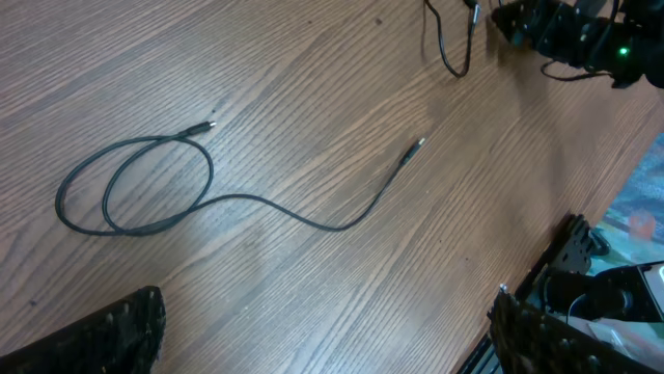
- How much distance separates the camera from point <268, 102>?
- 0.409 m
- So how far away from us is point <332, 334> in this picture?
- 0.416 m
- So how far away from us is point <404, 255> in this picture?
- 0.462 m
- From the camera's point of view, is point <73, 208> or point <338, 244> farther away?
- point <338, 244>
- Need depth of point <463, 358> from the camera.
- 0.485 m
